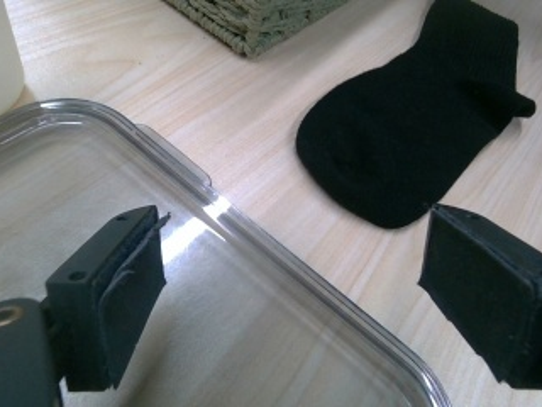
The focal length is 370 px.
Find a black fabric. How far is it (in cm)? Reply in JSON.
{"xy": [395, 131], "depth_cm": 19.9}
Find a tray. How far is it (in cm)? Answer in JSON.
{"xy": [258, 340], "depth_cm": 12.8}
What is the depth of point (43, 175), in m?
0.141
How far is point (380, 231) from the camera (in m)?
0.165
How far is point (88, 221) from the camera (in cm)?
13.6
